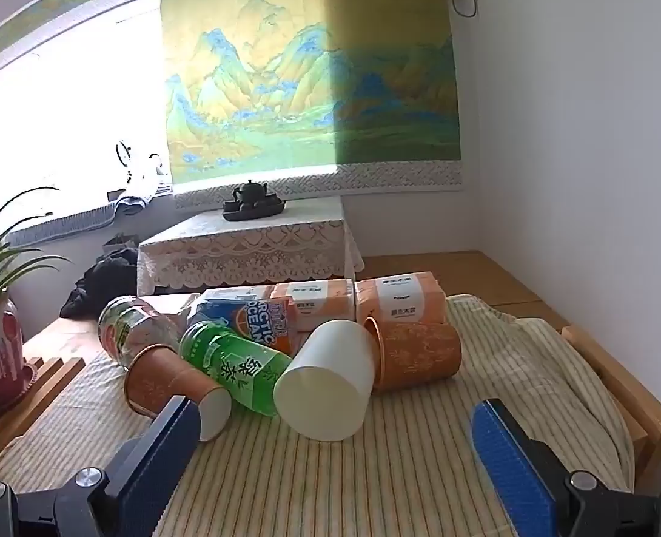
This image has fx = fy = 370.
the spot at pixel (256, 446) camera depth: 285 mm.
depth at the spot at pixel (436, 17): 1522 mm.
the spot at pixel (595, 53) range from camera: 720 mm.
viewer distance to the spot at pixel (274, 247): 1169 mm.
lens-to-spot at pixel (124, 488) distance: 61 mm.
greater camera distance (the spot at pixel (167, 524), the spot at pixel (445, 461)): The spot at pixel (445, 461).
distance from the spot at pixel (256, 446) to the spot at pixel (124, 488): 247 mm.
